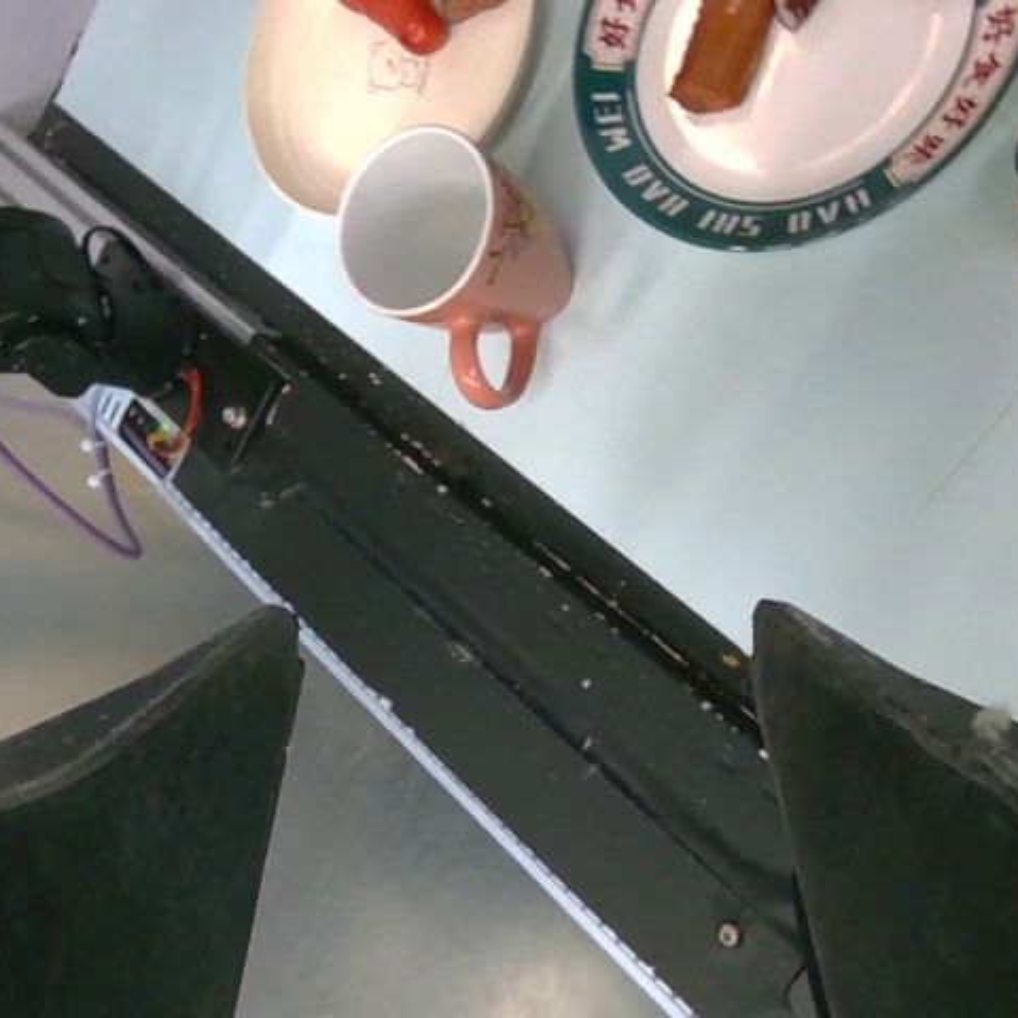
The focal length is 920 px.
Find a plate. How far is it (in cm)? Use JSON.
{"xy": [766, 174], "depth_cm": 40.8}
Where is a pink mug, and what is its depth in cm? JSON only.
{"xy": [484, 242], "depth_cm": 36.7}
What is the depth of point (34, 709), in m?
0.668
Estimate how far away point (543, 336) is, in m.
0.470
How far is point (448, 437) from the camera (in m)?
0.515
